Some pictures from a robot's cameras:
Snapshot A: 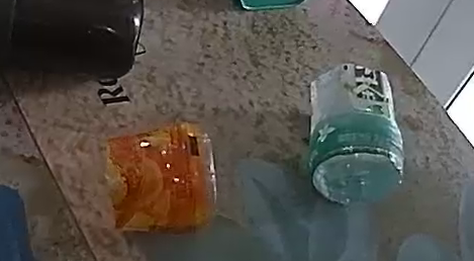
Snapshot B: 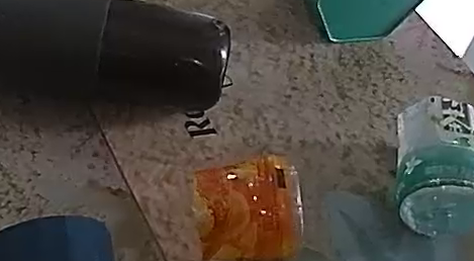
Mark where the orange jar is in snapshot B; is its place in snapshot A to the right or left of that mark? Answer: left
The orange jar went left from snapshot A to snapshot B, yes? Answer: no
